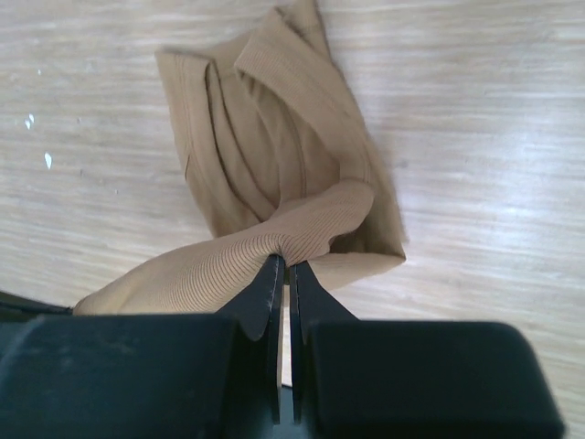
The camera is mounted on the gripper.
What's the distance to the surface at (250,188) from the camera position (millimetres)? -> 310 mm.
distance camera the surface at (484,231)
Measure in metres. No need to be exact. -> 0.26 m.
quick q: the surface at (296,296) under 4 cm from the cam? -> No.
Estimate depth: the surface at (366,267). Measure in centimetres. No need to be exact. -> 26 cm.
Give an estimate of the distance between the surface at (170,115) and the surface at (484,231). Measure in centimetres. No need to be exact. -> 27 cm.
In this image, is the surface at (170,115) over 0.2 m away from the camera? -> Yes.
